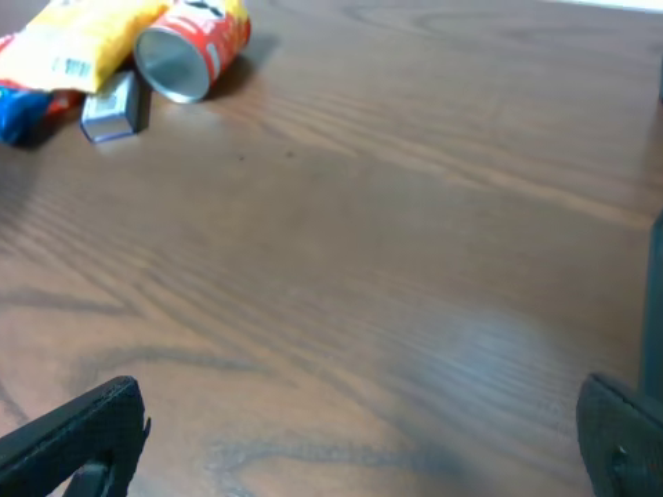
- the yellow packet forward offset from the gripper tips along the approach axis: 13.1 inches.
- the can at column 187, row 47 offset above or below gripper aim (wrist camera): 2.7 inches up.
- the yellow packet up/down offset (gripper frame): 2.7 inches up.
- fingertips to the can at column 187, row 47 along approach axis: 13.1 inches.
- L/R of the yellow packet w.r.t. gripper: Left.
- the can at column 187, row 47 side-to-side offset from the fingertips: 5.5 inches left.
